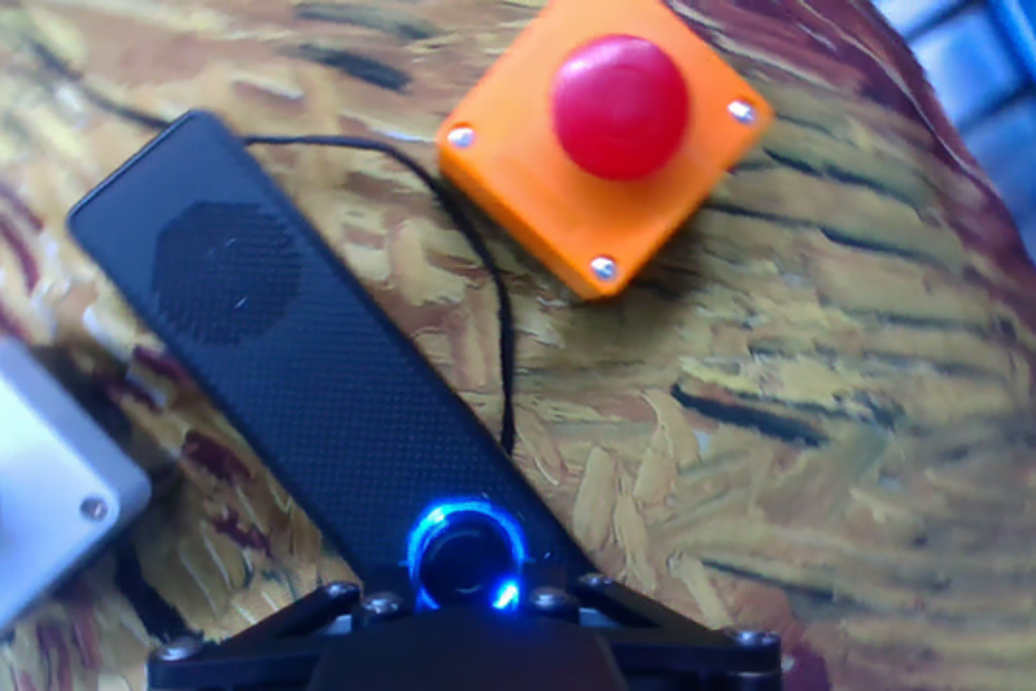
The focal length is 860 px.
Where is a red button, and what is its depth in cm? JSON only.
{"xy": [620, 96], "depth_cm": 23.7}
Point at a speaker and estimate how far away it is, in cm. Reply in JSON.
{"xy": [373, 442], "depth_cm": 26.5}
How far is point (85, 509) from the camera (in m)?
0.249
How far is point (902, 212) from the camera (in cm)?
33.2
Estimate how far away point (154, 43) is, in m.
0.314
